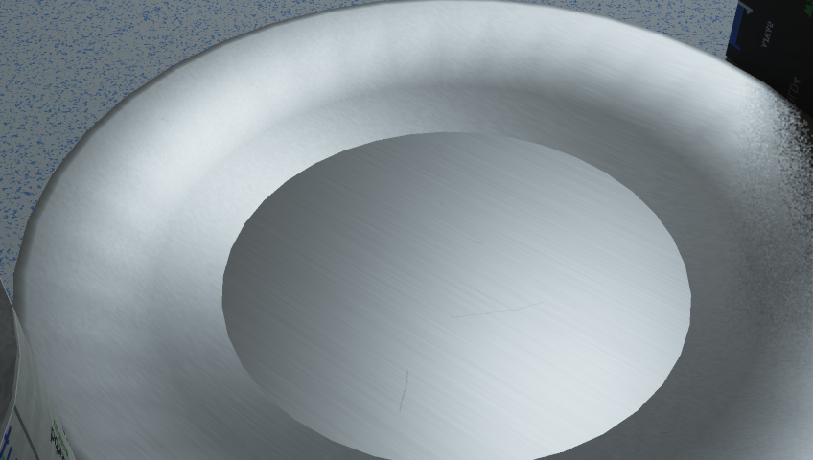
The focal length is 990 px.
The camera sees the plate at pixel <431, 248> at a depth of 26 cm.
Seen from the camera, the spot at pixel <531, 416> lies at a depth of 22 cm.
The spot at pixel <623, 306> lies at roughly 25 cm from the camera.
Along the camera's viewing axis, the spot at pixel <680, 313> is 24 cm out.
